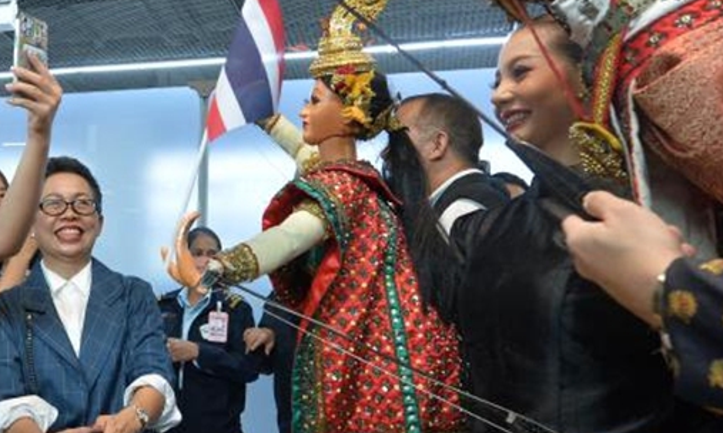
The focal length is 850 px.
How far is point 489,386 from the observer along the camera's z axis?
120 centimetres

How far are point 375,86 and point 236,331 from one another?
1.85 meters

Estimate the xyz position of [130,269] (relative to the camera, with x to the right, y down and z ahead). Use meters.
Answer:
(-1.19, 0.28, 4.27)

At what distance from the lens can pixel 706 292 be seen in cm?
69

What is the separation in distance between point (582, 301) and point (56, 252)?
4.27 ft

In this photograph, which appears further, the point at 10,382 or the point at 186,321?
the point at 186,321

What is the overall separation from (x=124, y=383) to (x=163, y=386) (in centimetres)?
10

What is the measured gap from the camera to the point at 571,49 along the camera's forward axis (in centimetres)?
136

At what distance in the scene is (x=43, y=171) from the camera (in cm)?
146

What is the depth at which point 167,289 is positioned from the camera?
14.5ft

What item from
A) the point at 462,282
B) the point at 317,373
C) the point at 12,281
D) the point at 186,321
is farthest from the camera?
the point at 186,321

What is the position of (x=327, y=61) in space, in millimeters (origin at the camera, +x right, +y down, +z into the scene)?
(-77, -325, 1796)

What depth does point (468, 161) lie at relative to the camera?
187 centimetres

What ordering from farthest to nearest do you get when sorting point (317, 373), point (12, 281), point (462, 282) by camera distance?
point (12, 281), point (317, 373), point (462, 282)

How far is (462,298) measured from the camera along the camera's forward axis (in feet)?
4.15

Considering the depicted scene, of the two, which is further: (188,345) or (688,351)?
(188,345)

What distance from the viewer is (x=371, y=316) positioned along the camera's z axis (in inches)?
65.6

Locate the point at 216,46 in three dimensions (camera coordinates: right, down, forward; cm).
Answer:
(-72, -84, 410)

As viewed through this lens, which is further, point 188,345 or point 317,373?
point 188,345

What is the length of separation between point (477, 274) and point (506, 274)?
0.06 meters

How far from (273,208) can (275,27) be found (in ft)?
1.23

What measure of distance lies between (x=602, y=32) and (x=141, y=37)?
3.18 m

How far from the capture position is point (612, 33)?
44.6 inches
